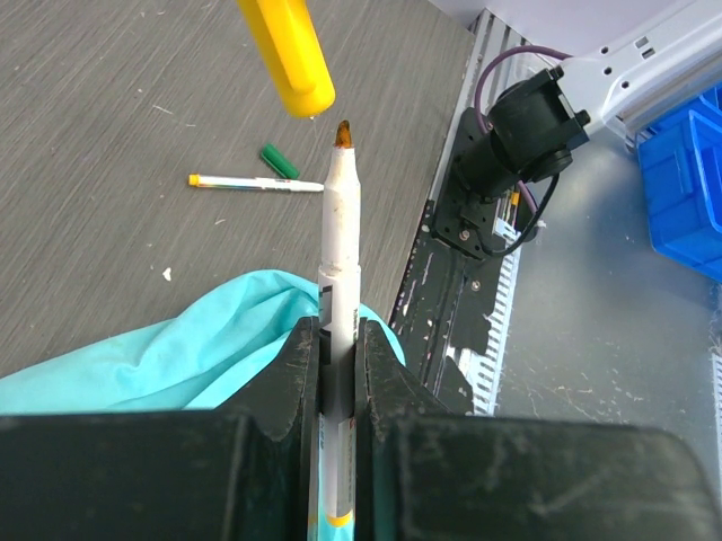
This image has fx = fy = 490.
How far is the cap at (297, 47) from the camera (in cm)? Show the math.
Physical size ≈ 1.1 cm
Endpoints: (264, 63), (317, 39)
Size in pixels = sqrt((317 - 264)^2 + (63 - 39)^2) = 58 px
Depth = focal length * physical size / size in pixels = 490 * 1.1 / 58 = 9.3 cm
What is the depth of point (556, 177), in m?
0.525
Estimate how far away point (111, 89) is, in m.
0.411
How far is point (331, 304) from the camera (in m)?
0.113
